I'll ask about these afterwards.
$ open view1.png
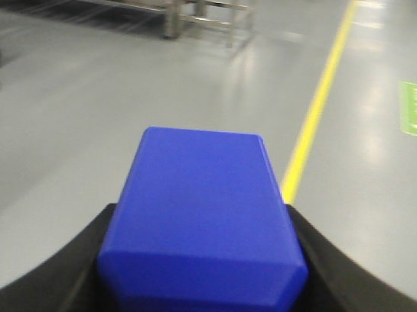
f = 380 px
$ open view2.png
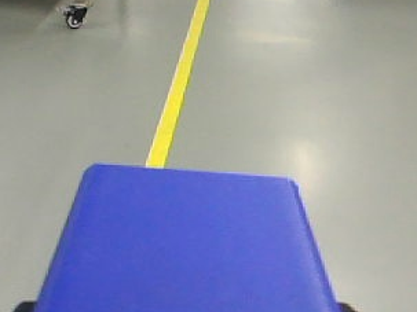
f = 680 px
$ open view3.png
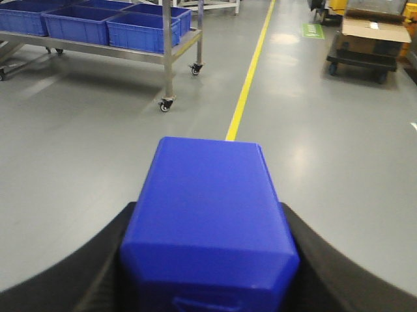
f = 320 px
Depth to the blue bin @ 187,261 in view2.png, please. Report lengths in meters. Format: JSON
{"value_m": 0.12}
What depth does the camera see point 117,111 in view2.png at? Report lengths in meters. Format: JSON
{"value_m": 2.29}
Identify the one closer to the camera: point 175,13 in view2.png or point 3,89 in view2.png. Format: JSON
{"value": "point 3,89 in view2.png"}
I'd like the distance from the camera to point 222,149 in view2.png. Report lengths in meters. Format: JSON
{"value_m": 2.13}
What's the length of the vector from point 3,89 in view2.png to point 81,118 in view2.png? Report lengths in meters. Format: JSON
{"value_m": 0.35}
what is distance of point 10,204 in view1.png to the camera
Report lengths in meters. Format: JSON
{"value_m": 1.48}
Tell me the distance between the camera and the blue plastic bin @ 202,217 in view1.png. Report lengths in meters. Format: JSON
{"value_m": 0.09}
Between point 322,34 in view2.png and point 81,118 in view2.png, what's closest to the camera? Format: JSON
{"value": "point 81,118 in view2.png"}
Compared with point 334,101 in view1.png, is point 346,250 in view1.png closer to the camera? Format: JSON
{"value": true}
